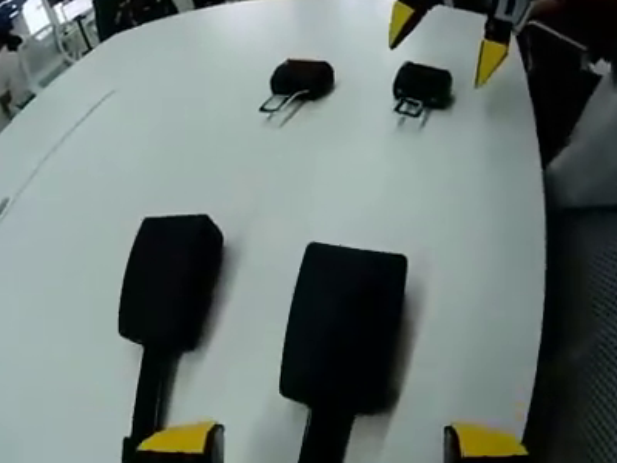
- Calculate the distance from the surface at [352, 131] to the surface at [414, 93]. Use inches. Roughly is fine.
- Approx. 3in
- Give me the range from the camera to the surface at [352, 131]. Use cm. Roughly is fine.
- Approx. 25cm
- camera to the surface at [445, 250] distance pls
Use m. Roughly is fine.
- Approx. 0.18m
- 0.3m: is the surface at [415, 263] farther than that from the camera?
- Nope
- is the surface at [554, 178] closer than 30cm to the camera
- Yep
